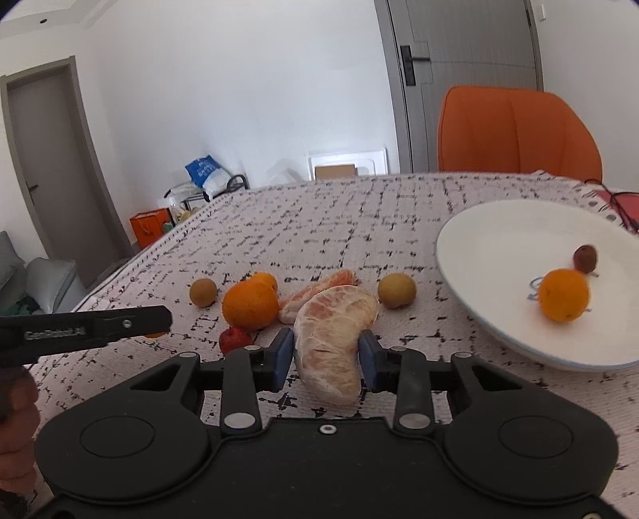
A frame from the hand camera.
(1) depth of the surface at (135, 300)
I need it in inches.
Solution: Its depth is about 11.2 in.
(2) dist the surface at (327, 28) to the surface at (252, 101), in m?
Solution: Around 0.639 m, point to point.
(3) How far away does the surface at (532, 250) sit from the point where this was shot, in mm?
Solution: It's about 221 mm away.
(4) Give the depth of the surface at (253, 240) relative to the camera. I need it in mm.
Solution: Somewhere near 348 mm.
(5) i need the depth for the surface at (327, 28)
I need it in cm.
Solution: Depth: 126.4 cm.
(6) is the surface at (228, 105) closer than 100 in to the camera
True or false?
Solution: true
